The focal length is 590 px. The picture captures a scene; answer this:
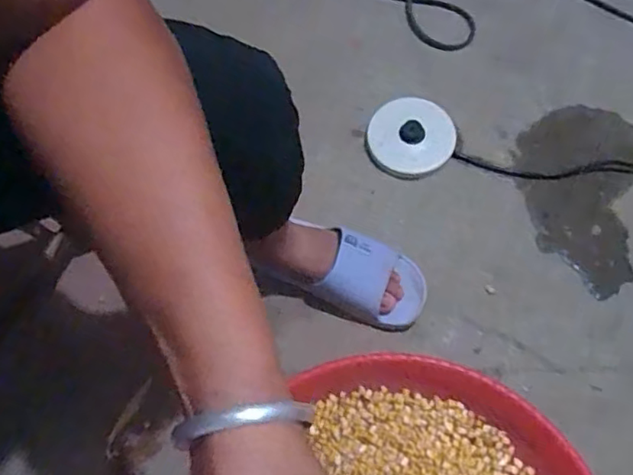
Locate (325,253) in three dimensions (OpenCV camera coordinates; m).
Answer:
(0.012, 0.020, 0.739)

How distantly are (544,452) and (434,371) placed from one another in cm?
14.8

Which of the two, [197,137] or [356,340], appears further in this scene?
[356,340]

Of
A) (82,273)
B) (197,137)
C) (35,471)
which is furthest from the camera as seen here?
(82,273)

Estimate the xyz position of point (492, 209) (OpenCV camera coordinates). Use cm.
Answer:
(24.2, -3.8, 80.9)

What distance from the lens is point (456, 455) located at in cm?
68.8

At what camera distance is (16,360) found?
70.8 centimetres

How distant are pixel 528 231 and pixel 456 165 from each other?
13.3 centimetres

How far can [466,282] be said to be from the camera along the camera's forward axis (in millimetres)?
776

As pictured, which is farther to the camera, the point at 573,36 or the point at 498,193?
the point at 573,36

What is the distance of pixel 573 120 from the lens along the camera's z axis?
2.820 ft

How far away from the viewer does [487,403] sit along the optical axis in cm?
68.5

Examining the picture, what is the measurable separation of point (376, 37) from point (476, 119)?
0.209m

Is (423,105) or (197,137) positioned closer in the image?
(197,137)

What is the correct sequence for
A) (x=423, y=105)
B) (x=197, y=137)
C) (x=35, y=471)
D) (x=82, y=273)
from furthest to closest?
(x=423, y=105) > (x=82, y=273) > (x=35, y=471) > (x=197, y=137)

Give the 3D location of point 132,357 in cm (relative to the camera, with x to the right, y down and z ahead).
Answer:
(-22.7, 14.8, 72.7)

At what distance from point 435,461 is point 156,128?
0.560 m

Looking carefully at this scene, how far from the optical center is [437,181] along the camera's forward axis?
2.692 ft

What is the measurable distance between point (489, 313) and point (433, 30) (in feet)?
1.466

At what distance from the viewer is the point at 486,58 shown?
898 millimetres

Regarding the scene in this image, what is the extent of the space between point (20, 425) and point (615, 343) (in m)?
0.736

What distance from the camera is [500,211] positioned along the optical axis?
80.8cm

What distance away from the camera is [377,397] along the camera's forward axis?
28.25 inches
